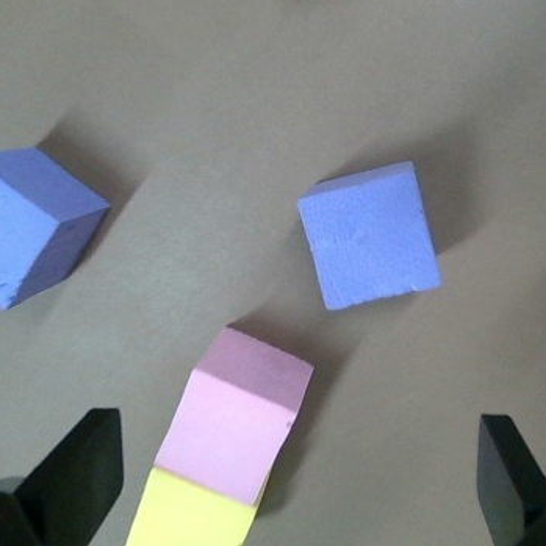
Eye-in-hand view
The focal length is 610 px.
**Question:** Tell me how the hand must move, in its own frame, to be at the yellow block at (x=190, y=529). (Unit: cm)
**Answer:** 7.3 to the left, then 12.7 down, then 16.1 forward

**Question:** Move the end effector until it points at the purple-blue matte foam cube at (x=13, y=224) — how far in each direction, sideways and vertical in cm?
**Answer:** 15.9 to the left, then 4.5 up

**Question:** How far must you still advance to be level with the pink block at (x=243, y=398) in cm? Leave out the unit.
**Answer:** 14.9

